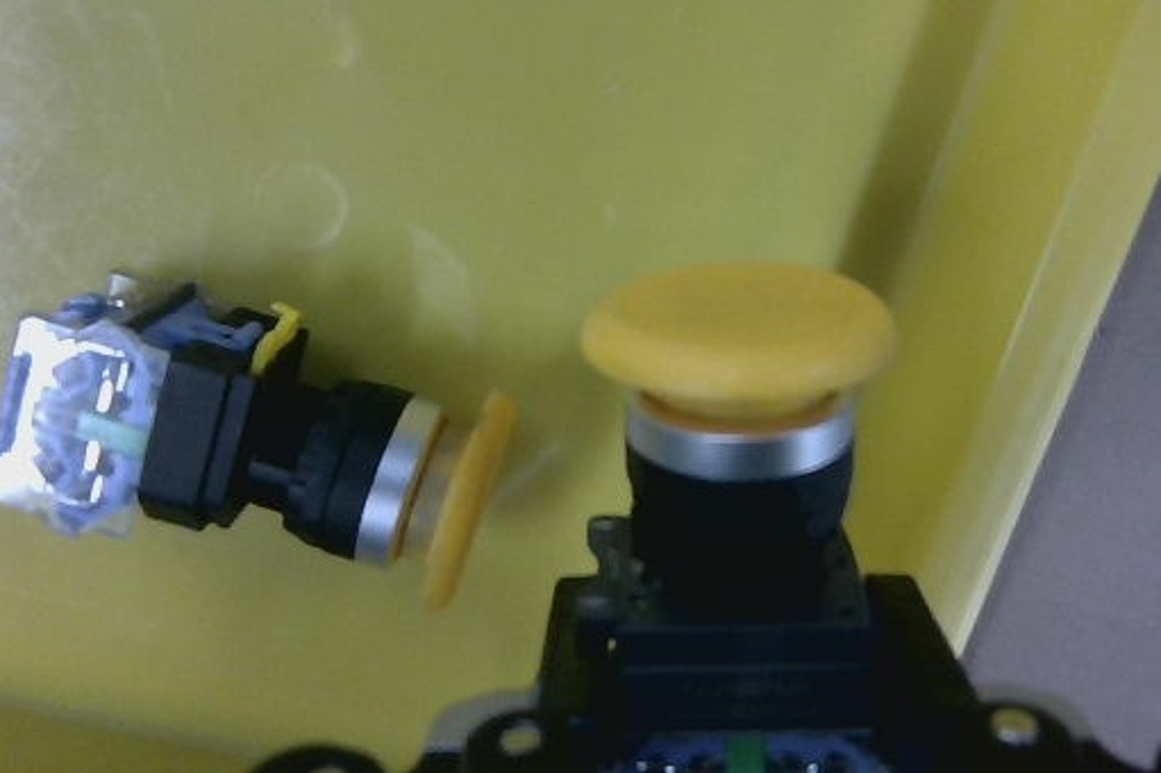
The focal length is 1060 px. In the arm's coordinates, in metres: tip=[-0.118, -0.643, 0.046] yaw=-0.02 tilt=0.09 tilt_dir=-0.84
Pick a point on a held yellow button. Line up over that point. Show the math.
Held yellow button: at (741, 396)
Spot straight below the gripper: (734, 639)
Gap right in the image ≈ -0.002 m
Gap up in the image ≈ 0.045 m
Image right, in the arm's axes = (cos(yaw), sin(yaw)) = (cos(-0.02), sin(-0.02)) = (1.000, -0.020)
Image up, in the arm's axes = (-sin(yaw), cos(yaw)) = (0.020, 1.000)
Move = gap right · image right + gap up · image up = -0.002 · (1.000, -0.020) + 0.045 · (0.020, 1.000) = (-0.001, 0.045) m
Target = tip + move = (-0.118, -0.643) + (-0.001, 0.045) = (-0.119, -0.598) m
Distance to move = √((-0.001)² + 0.045²) = 0.045 m
Lined up already (within 0.02 m)? 0.045 ≥ 0.02, so no
